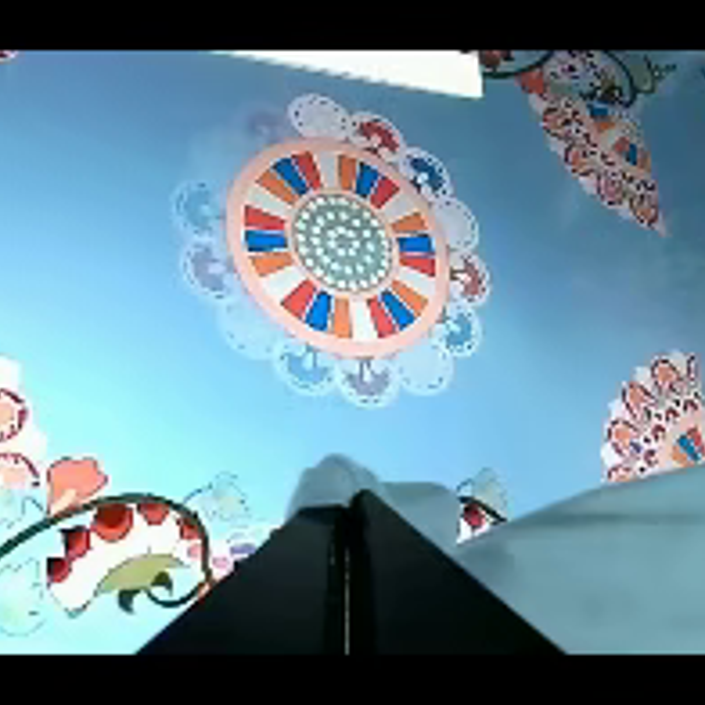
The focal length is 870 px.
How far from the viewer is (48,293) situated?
24.57 inches

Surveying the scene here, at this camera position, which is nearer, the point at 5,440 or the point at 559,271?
the point at 5,440

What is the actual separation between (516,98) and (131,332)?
0.50 metres

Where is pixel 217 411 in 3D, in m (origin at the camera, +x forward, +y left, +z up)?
(0.648, 0.102, -0.045)

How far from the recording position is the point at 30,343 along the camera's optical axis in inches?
23.77

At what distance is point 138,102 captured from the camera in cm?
72.2

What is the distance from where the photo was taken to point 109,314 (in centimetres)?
63.7

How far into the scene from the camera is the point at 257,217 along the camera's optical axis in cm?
72.4

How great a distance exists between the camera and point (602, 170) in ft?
3.03

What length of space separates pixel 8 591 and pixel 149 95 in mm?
420

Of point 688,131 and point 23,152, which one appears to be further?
point 688,131

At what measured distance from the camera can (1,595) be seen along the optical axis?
541mm

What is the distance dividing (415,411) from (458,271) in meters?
0.15

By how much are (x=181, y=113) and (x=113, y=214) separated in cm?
12.3

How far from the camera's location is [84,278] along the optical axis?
2.097 feet

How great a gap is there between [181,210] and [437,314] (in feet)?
0.78

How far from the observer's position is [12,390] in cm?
58.8

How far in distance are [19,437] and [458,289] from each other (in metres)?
0.40

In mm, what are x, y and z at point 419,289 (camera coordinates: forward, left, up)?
(766, -59, 55)

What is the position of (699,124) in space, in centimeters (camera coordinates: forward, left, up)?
(102.4, -40.2, 26.5)
